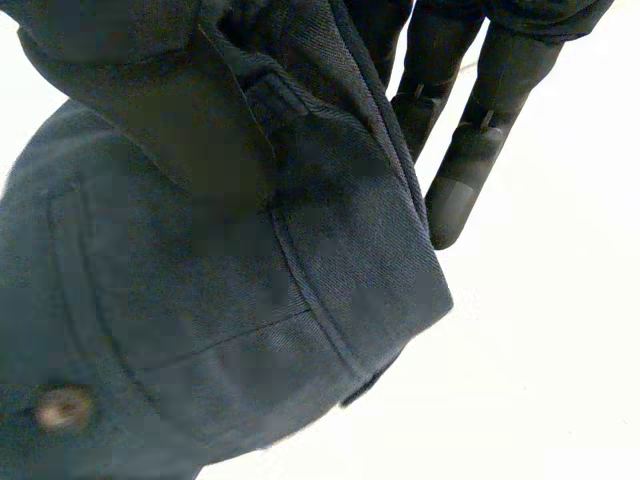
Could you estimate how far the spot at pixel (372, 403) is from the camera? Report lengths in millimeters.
Roughly 638 mm
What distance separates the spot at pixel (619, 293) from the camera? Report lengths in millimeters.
Roughly 607 mm
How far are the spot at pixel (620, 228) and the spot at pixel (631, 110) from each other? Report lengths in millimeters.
Roughly 259 mm
